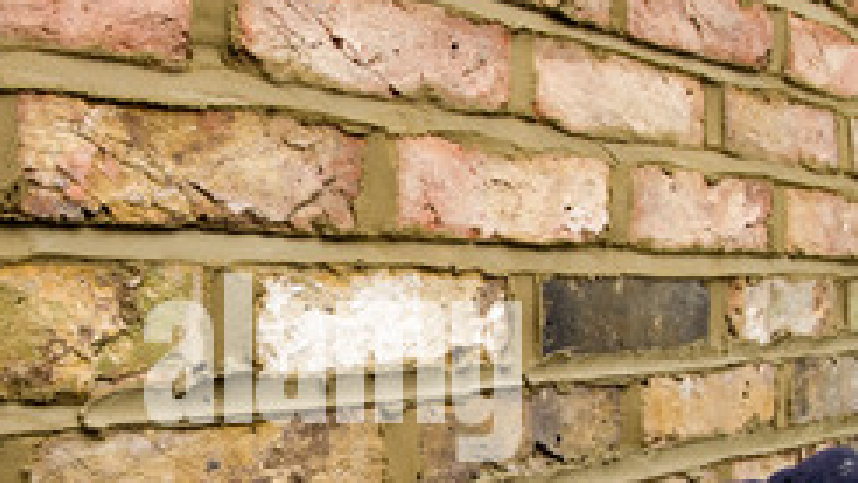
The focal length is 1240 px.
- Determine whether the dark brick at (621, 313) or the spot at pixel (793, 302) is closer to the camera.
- The dark brick at (621, 313) is closer.
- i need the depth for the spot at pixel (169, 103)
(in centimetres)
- It's 57.6 centimetres away.
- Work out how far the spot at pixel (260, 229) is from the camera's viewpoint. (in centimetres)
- It's about 61.3 centimetres away.
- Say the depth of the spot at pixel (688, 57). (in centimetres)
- The spot at pixel (688, 57) sits about 84.9 centimetres away.
